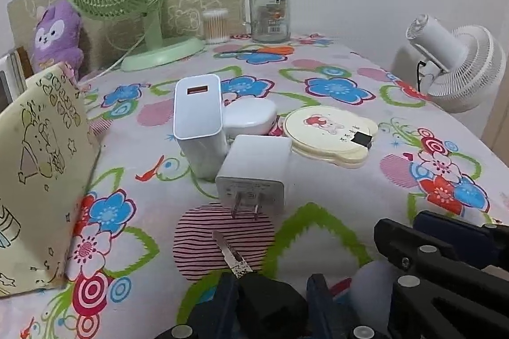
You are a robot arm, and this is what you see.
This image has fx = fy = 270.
Which lies at the greater depth: the small white plug charger or the white fan?

white fan

Tell me how wide the small white plug charger is. Measure in centimeters. A rough figure will do. Just the number.

4

